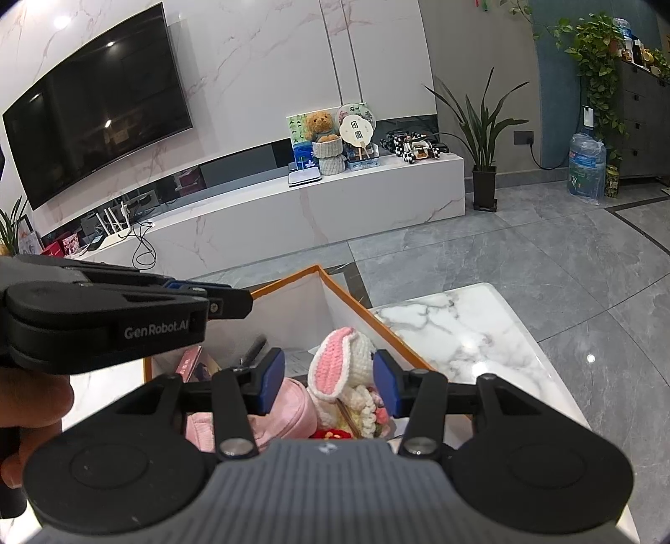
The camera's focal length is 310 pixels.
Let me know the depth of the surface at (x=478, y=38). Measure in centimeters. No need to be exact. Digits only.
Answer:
119
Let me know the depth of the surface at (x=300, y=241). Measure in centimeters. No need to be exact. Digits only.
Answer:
147
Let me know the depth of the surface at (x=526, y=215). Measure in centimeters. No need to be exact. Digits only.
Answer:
139
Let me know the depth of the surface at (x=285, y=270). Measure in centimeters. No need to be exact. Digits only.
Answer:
138
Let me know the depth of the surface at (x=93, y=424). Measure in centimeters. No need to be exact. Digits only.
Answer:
5
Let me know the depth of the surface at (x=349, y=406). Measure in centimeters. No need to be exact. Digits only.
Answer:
24
